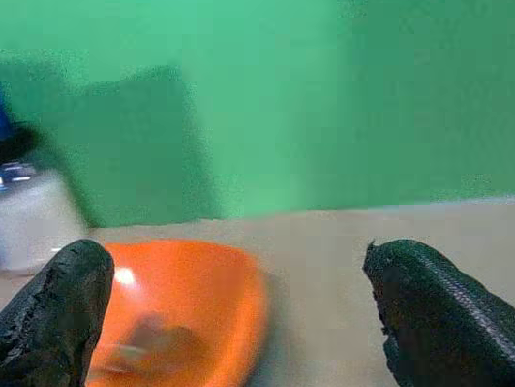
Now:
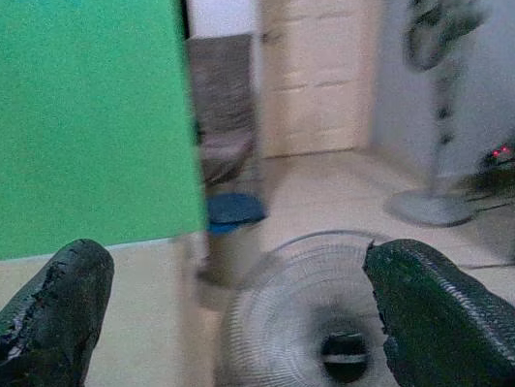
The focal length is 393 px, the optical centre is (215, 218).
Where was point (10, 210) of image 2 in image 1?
[391, 154]
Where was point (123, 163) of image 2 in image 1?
out of view
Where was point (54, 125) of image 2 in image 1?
[490, 51]
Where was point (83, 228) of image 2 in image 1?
[472, 178]
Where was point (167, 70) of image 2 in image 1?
out of view
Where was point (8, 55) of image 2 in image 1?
out of view
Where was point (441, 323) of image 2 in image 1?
on the gripper
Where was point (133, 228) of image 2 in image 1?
out of view
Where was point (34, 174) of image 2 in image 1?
[437, 112]
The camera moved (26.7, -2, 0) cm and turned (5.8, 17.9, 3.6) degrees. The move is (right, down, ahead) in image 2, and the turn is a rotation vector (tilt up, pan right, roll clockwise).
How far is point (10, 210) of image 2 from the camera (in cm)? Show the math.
Match in image 1: (391, 154)
Lens distortion: small
Without the rotation = (391, 154) rotated by (-5.8, -17.9, -3.6) degrees = (254, 192)
Shift in x = 254 - 10 = 244 px
Pixels from centre = 254 - 215 = 39 px
Depth = (focal length * move right - pixels from centre * move ahead) / shift = (393 * 26.7 - 39 * 0) / 244 = (10493.1 - 0) / 244 = 10493.1 / 244 = 43.0 cm
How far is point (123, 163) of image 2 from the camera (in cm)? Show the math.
Match in image 1: out of view, so can't triangulate
Estimated depth ~ 40.9 cm
